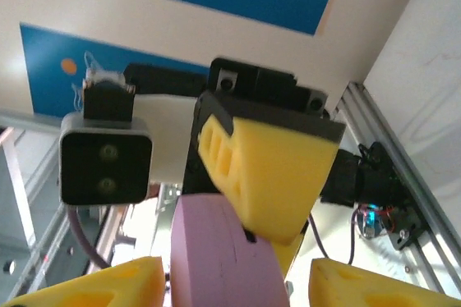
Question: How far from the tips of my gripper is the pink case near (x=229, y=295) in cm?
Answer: around 2.2 cm

